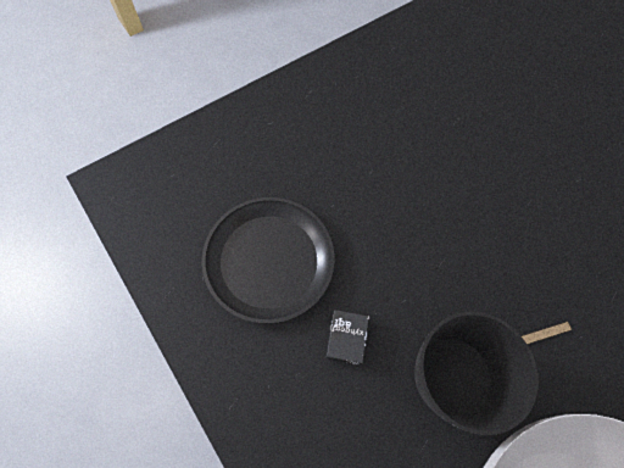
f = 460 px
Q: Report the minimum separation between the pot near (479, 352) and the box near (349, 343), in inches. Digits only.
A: 2.4
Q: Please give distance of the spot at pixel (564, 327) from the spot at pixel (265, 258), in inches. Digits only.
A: 15.9
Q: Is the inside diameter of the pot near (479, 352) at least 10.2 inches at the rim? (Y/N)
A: N.
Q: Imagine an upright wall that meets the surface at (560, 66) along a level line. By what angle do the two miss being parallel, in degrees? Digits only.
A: 90
